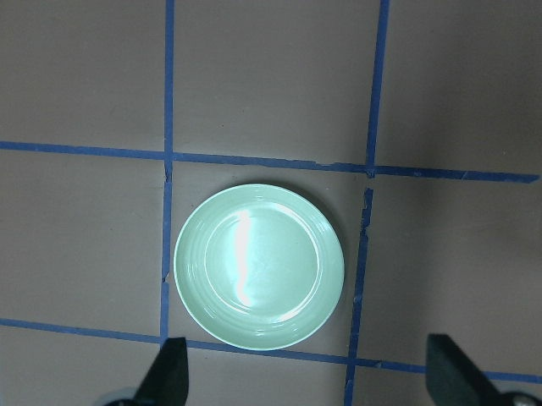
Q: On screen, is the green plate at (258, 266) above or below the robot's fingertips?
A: Above.
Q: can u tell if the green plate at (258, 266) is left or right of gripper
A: Left.
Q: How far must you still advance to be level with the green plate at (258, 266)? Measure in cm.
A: 31.9 cm.
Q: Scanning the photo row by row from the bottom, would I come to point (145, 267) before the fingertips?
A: No.
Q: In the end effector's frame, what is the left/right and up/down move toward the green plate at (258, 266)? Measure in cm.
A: Left by 3.1 cm, then down by 5.4 cm.
